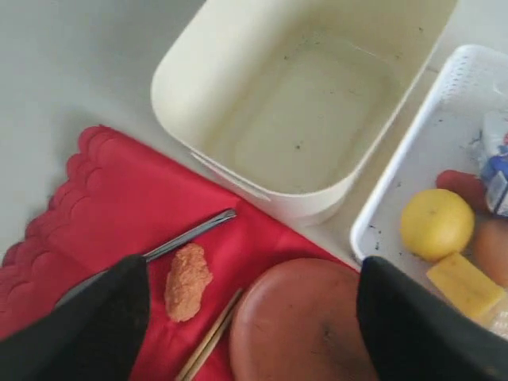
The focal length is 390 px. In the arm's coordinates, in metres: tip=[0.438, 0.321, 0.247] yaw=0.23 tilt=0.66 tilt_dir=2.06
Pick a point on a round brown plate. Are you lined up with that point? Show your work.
Round brown plate: at (295, 331)
Going straight down, the gripper lands at: (302, 287)
Gap right in the picture ~ -0.007 m
Gap up in the picture ~ -0.038 m
Picture right, in the arm's axes = (cos(yaw), sin(yaw)) = (cos(0.23), sin(0.23)) = (0.974, 0.228)
Picture up, in the arm's axes = (-sin(yaw), cos(yaw)) = (-0.228, 0.974)
Move = gap right * picture right + gap up * picture up = -0.007 * (0.974, 0.228) + (-0.038) * (-0.228, 0.974) = (0.002, -0.039) m
New position = tip + move = (0.438, 0.321) + (0.002, -0.039) = (0.440, 0.282) m
Distance to move = sqrt(0.002**2 + (-0.039)**2) = 0.039 m
Lined up (within 0.02 m)? 0.039 >= 0.02, so no
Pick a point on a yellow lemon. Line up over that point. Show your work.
Yellow lemon: at (438, 218)
Going straight down, the gripper lands at: (302, 287)
Gap right in the picture ~ 0.113 m
Gap up in the picture ~ 0.056 m
Picture right, in the arm's axes = (cos(yaw), sin(yaw)) = (cos(0.23), sin(0.23)) = (0.974, 0.228)
Picture up, in the arm's axes = (-sin(yaw), cos(yaw)) = (-0.228, 0.974)
Move = gap right * picture right + gap up * picture up = 0.113 * (0.974, 0.228) + 0.056 * (-0.228, 0.974) = (0.097, 0.080) m
New position = tip + move = (0.438, 0.321) + (0.097, 0.080) = (0.535, 0.401) m
Distance to move = sqrt(0.097**2 + 0.080**2) = 0.126 m
Lined up before moving (within 0.02 m)? 0.126 >= 0.02, so no
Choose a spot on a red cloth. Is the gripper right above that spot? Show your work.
Red cloth: at (128, 198)
Going straight down, the gripper lands at: (302, 287)
Gap right in the picture ~ -0.186 m
Gap up in the picture ~ 0.089 m
Picture right, in the arm's axes = (cos(yaw), sin(yaw)) = (cos(0.23), sin(0.23)) = (0.974, 0.228)
Picture up, in the arm's axes = (-sin(yaw), cos(yaw)) = (-0.228, 0.974)
Move = gap right * picture right + gap up * picture up = -0.186 * (0.974, 0.228) + 0.089 * (-0.228, 0.974) = (-0.201, 0.044) m
New position = tip + move = (0.438, 0.321) + (-0.201, 0.044) = (0.237, 0.365) m
Distance to move = sqrt((-0.201)**2 + 0.044**2) = 0.206 m
Lined up (within 0.02 m)? 0.206 >= 0.02, so no
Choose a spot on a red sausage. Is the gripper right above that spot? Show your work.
Red sausage: at (464, 184)
Going straight down, the gripper lands at: (302, 287)
Gap right in the picture ~ 0.147 m
Gap up in the picture ~ 0.091 m
Picture right, in the arm's axes = (cos(yaw), sin(yaw)) = (cos(0.23), sin(0.23)) = (0.974, 0.228)
Picture up, in the arm's axes = (-sin(yaw), cos(yaw)) = (-0.228, 0.974)
Move = gap right * picture right + gap up * picture up = 0.147 * (0.974, 0.228) + 0.091 * (-0.228, 0.974) = (0.122, 0.122) m
New position = tip + move = (0.438, 0.321) + (0.122, 0.122) = (0.560, 0.443) m
Distance to move = sqrt(0.122**2 + 0.122**2) = 0.173 m
Lined up (within 0.02 m)? 0.173 >= 0.02, so no
